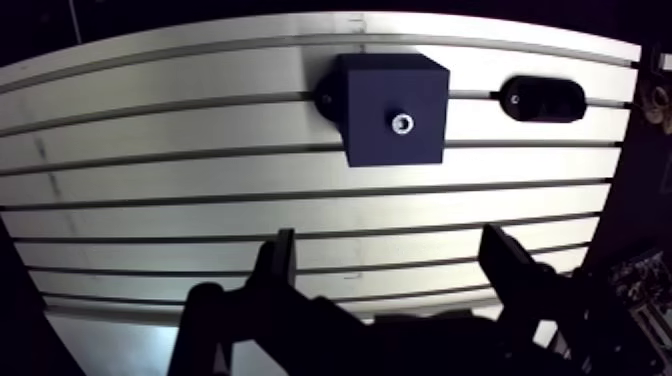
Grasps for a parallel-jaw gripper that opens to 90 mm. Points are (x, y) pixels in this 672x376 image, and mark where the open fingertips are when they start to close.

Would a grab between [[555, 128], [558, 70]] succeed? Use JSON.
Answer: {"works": true}

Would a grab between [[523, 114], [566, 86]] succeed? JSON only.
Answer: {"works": false, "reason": "too_narrow"}

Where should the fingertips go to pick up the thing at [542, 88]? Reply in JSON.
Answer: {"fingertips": [[541, 127], [549, 72]]}

